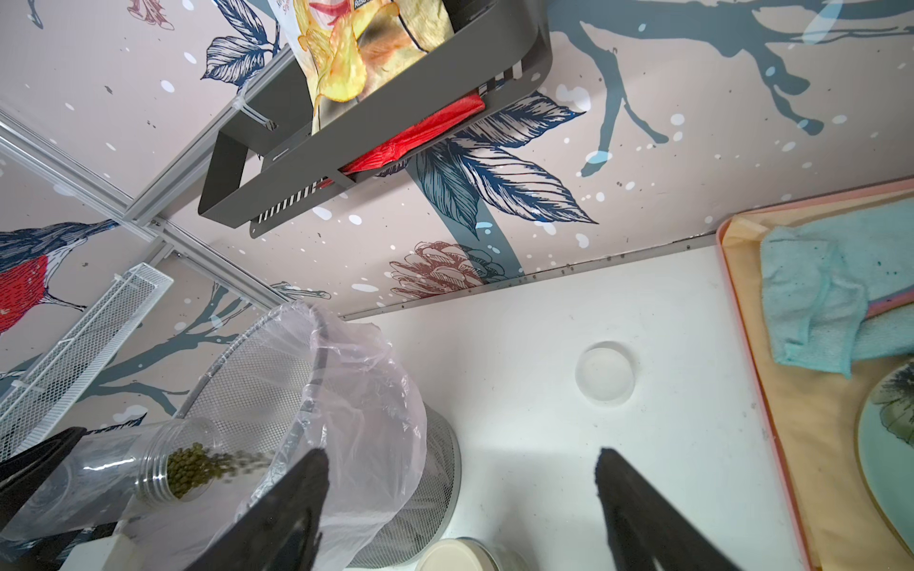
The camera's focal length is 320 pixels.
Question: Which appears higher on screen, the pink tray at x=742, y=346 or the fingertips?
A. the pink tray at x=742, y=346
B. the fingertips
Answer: A. the pink tray at x=742, y=346

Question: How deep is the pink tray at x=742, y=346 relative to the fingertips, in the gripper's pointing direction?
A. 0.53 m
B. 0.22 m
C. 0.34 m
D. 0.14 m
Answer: B. 0.22 m

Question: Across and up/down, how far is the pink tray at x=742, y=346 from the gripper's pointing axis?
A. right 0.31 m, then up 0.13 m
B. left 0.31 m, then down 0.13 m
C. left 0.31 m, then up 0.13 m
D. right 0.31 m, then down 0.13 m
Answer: D. right 0.31 m, then down 0.13 m

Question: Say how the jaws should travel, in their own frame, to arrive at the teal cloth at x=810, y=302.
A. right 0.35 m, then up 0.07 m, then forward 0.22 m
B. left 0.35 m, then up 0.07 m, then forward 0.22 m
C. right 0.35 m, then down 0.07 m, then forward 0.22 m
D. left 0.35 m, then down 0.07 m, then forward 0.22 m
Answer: C. right 0.35 m, then down 0.07 m, then forward 0.22 m

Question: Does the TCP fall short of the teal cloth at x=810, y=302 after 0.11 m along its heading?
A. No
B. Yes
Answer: B. Yes

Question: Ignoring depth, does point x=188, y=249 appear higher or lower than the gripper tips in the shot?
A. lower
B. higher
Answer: B. higher

